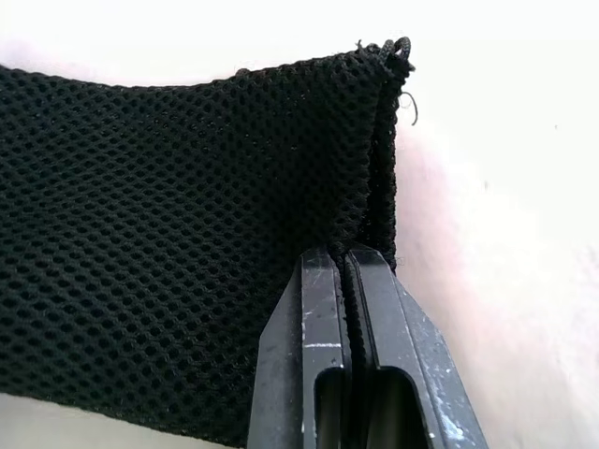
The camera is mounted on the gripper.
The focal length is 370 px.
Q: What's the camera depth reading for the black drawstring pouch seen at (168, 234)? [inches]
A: 4.0
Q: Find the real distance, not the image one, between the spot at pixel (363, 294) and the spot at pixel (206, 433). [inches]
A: 1.8
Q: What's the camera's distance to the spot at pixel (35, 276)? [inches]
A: 3.6
